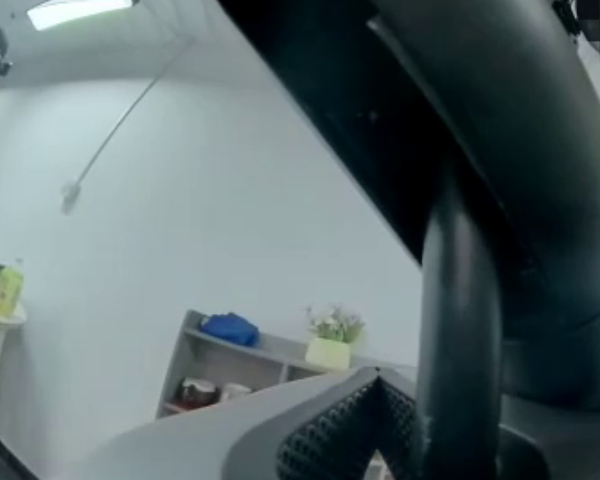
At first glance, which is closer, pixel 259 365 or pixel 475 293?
pixel 475 293

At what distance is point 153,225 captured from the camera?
112.4 cm

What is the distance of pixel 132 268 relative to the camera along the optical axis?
1.051m

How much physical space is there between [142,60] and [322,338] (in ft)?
7.371

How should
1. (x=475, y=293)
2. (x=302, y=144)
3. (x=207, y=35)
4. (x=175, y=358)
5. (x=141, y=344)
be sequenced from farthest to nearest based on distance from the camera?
(x=207, y=35)
(x=302, y=144)
(x=141, y=344)
(x=175, y=358)
(x=475, y=293)

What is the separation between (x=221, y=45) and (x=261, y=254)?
1.619 meters

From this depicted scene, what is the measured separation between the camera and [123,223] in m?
1.146

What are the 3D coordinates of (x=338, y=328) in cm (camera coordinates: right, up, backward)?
(10.0, -24.5, -73.0)

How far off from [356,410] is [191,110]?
5.391 feet

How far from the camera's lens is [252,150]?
1233mm

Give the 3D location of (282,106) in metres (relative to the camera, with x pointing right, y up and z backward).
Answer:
(-0.110, 0.683, -1.346)

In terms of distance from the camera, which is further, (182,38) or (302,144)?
(182,38)

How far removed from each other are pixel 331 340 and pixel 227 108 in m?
1.259

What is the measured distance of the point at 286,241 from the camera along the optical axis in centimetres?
101.5

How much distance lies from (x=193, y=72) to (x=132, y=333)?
1.507 meters

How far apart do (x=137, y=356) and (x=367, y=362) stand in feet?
2.602

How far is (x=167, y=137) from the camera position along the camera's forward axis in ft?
4.393

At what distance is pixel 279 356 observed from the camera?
0.707 m

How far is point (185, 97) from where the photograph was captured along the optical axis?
4.814ft

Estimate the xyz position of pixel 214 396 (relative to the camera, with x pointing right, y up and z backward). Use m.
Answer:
(-0.262, -0.445, -0.745)

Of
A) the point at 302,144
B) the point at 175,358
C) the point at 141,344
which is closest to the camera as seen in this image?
the point at 175,358

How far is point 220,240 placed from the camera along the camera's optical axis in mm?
1053
